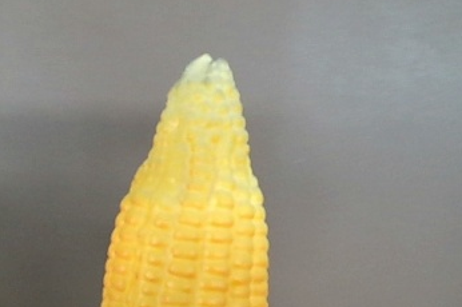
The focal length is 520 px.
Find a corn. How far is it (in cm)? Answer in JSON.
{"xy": [186, 272], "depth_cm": 11.8}
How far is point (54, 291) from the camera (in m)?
0.447
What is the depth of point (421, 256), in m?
0.408
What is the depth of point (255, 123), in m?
0.403
